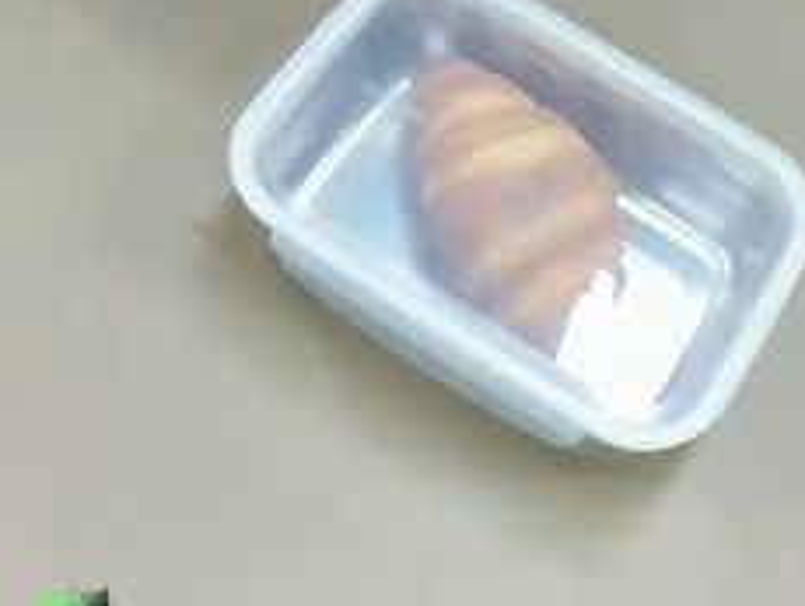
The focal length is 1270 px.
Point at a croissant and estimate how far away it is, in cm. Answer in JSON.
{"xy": [519, 197], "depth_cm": 45.2}
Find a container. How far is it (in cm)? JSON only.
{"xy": [456, 152], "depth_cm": 46.3}
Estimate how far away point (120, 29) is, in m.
0.514
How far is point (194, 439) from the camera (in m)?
0.441
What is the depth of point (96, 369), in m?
0.448
